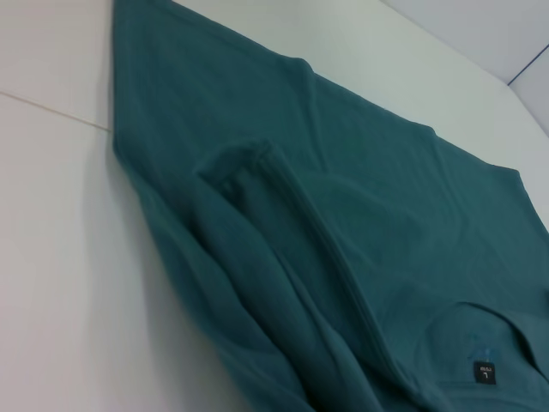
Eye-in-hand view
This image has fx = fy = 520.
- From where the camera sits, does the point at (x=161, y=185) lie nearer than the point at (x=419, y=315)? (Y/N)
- Y
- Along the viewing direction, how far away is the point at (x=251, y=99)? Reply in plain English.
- The distance between the lens and the point at (x=251, y=99) is 42 cm.
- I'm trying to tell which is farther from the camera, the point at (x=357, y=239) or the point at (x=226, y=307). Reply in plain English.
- Between the point at (x=357, y=239) and the point at (x=226, y=307), the one lying at greater depth is the point at (x=357, y=239).
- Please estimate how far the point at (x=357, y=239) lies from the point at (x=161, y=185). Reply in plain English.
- Measured in 3D, the distance from the point at (x=357, y=239) to the point at (x=161, y=185) is 15 cm.
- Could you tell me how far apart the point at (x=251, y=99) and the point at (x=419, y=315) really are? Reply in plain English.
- The estimated distance from the point at (x=419, y=315) to the point at (x=251, y=99) is 21 cm.
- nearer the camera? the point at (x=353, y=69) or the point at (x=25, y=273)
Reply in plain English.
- Comparing the point at (x=353, y=69) with the point at (x=25, y=273), the nearer to the camera is the point at (x=25, y=273).
